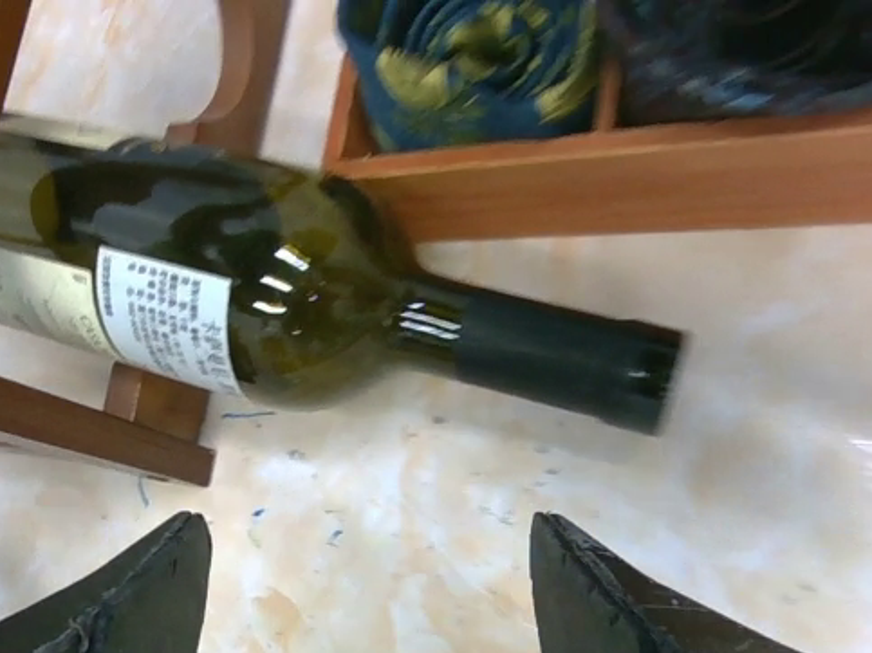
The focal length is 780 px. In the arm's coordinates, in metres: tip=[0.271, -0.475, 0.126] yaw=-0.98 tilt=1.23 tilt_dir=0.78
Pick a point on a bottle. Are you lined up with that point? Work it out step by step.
Bottle: at (217, 266)
Where the gripper would land if lowered vertically: (525, 591)
Gap right in the image ≈ -0.054 m
Gap up in the image ≈ 0.081 m
Image right, in the arm's axes = (cos(yaw), sin(yaw)) = (cos(-0.98), sin(-0.98)) = (0.557, -0.830)
Image up, in the arm's axes = (-sin(yaw), cos(yaw)) = (0.830, 0.557)
Move = gap right × image right + gap up × image up = -0.054 × (0.557, -0.830) + 0.081 × (0.830, 0.557) = (0.037, 0.090) m
Target = tip + move = (0.271, -0.475) + (0.037, 0.090) = (0.308, -0.385) m
Distance to move = √(0.037² + 0.090²) = 0.097 m
Lined up (within 0.02 m)? 0.097 ≥ 0.02, so no
